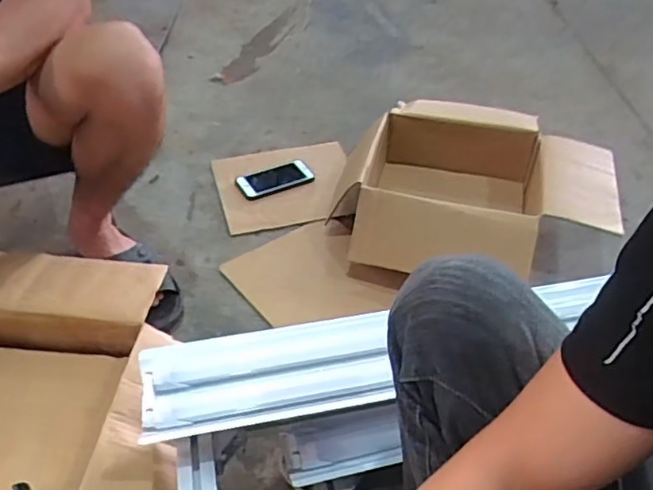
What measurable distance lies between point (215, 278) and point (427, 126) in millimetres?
542

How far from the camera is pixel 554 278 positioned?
1089 millimetres

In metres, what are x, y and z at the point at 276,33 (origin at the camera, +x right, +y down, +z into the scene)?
(-0.153, -0.654, 1.825)

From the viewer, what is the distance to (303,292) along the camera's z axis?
105.9 cm

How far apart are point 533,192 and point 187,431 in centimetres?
82.6

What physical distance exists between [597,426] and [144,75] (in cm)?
64.3

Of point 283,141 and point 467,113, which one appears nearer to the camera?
point 467,113

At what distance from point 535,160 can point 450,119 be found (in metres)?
0.202

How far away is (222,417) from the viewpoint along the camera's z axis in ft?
2.087

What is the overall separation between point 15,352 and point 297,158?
2.343 ft

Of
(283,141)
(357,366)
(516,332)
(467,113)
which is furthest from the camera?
(283,141)

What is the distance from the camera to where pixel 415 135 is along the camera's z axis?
1244 millimetres

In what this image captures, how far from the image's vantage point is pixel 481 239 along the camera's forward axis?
99.9 centimetres

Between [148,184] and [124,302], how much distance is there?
53.2cm

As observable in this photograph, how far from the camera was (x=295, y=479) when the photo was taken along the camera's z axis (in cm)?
69.8

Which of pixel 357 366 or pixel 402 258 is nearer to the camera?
pixel 357 366

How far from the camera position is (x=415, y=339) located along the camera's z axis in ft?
1.529

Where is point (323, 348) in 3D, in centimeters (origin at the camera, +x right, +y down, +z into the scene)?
(-0.3, 12.1, 69.5)

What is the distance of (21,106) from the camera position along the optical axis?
84.3 centimetres

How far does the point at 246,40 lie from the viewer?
1868 mm

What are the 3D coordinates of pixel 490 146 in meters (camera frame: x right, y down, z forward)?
(0.331, -0.198, 1.193)

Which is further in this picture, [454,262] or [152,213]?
[152,213]

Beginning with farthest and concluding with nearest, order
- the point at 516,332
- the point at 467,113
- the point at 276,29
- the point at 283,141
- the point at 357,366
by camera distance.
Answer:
the point at 276,29
the point at 283,141
the point at 467,113
the point at 357,366
the point at 516,332
